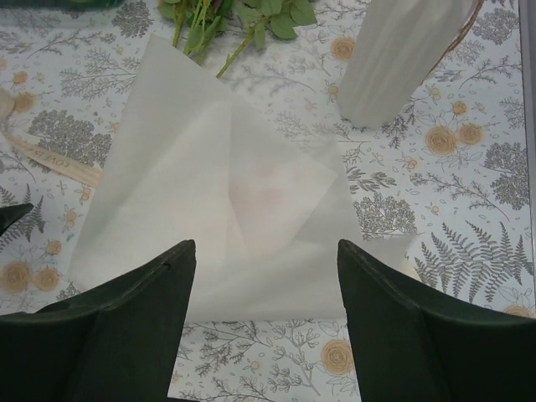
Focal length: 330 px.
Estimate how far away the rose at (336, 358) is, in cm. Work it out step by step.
True size ≈ 3.9 cm
Opposite edges: (333, 340), (340, 374)
Size in the image = √((340 − 333)² + (374 − 340)²) = 35 px
Depth = focal length × true size ÷ size in the image = 330 × 3.9 ÷ 35 = 36.8 cm
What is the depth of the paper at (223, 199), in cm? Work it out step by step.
True size ≈ 39.6 cm
Opposite edges: (108, 158), (401, 262)
Size in the image = √((401 − 108)² + (262 − 158)²) = 311 px
Depth = focal length × true size ÷ size in the image = 330 × 39.6 ÷ 311 = 42.0 cm
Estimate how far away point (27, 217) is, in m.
0.420
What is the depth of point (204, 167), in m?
0.428
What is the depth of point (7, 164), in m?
0.434
